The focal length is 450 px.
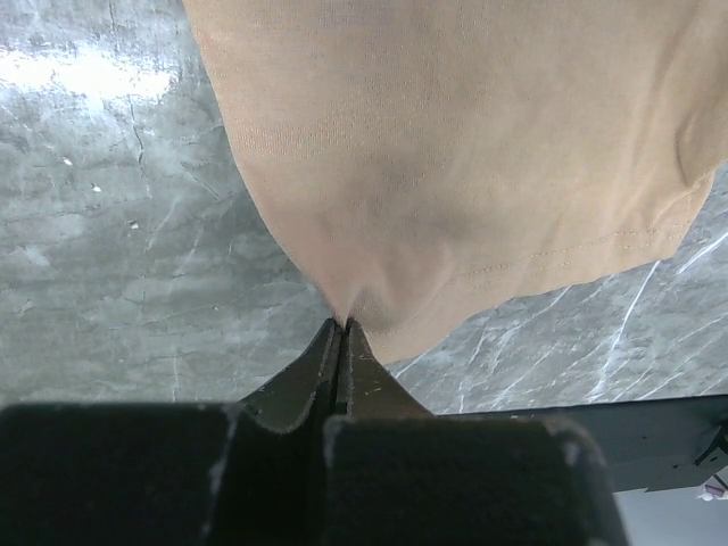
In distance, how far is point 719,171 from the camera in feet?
0.604

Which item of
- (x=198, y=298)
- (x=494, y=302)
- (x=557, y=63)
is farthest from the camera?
(x=494, y=302)

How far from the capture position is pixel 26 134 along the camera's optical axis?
125mm

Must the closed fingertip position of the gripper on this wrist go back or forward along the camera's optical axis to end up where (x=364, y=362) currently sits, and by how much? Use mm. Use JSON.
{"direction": "back", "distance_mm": 47}

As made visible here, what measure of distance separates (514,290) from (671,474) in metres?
0.312

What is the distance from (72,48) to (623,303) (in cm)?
24.9

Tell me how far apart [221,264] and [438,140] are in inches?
3.51

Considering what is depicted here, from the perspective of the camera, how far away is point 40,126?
0.125 meters

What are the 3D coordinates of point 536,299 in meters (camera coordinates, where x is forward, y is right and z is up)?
(0.211, 0.083, -0.011)

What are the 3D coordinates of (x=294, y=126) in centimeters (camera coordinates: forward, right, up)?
(13.6, -2.1, 4.6)

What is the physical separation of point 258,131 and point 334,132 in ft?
0.077

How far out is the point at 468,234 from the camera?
0.173 m

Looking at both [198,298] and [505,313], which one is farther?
[505,313]

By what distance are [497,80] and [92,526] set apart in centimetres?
14.8

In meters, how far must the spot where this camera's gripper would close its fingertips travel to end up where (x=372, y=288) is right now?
0.028

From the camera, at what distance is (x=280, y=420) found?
69 mm

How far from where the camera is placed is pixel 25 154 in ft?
0.420

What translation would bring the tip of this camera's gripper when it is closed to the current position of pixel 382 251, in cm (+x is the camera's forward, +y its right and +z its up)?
(1.9, 1.4, 2.7)

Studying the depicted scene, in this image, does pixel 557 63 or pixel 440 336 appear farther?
pixel 440 336

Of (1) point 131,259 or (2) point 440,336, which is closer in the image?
(1) point 131,259

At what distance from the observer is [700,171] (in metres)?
0.172

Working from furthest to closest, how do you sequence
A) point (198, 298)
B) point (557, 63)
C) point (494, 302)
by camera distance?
point (494, 302)
point (198, 298)
point (557, 63)

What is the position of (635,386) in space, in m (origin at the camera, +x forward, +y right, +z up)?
(0.280, 0.173, -0.070)

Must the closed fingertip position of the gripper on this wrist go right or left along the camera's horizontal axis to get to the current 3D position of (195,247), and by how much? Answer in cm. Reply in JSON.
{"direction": "left", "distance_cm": 5.4}

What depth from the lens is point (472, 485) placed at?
0.030m

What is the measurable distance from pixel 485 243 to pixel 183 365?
5.38 inches

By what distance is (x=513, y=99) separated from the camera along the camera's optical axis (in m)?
0.144
